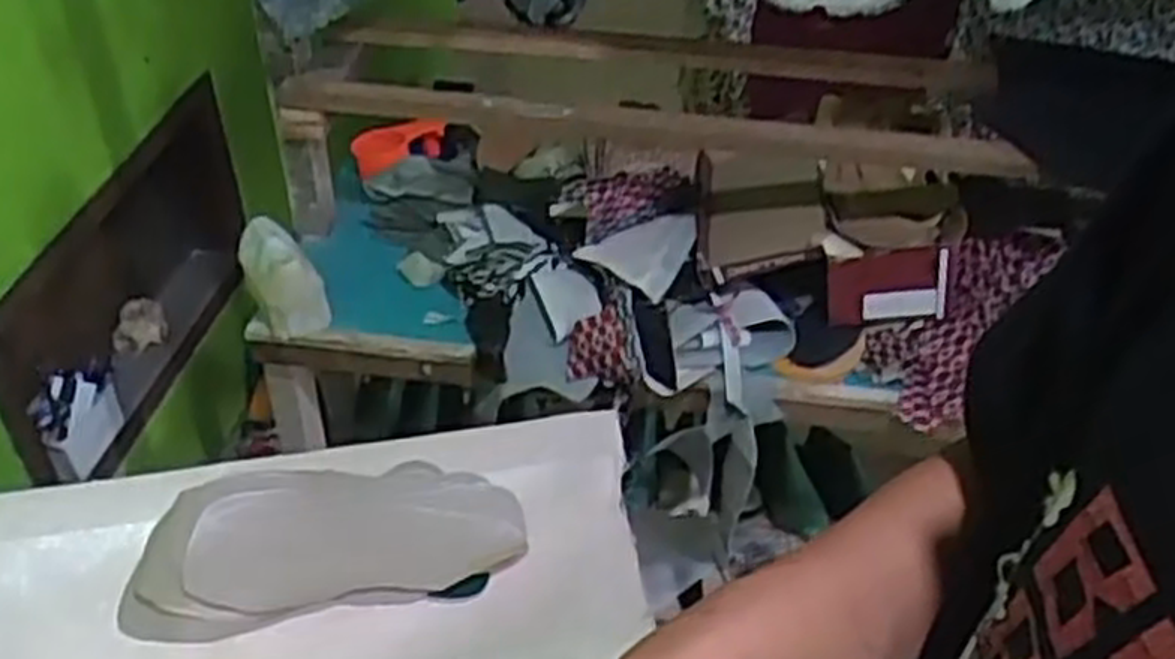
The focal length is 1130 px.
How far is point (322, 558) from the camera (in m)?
0.916
